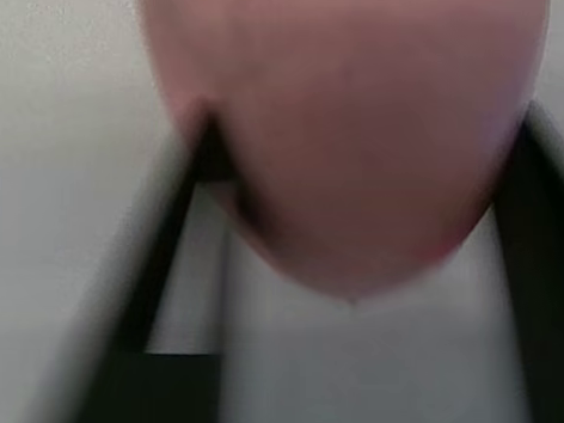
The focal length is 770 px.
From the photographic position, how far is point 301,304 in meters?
0.192

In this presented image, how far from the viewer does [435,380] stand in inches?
7.74

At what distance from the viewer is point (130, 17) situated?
0.184m

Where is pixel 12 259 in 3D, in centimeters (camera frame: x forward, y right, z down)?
(19.2, -6.6, 1.2)

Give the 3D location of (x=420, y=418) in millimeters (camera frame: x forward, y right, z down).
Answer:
(200, 35, 52)

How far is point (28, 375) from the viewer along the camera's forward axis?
0.196 metres

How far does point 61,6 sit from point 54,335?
81mm

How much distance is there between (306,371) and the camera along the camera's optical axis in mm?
197

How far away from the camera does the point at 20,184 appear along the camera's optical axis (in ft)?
0.621

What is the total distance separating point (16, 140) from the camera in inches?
7.39

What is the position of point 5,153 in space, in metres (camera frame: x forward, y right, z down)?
(0.188, -0.068, -0.014)

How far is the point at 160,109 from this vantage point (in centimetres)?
18.7

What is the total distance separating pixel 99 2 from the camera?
183 mm
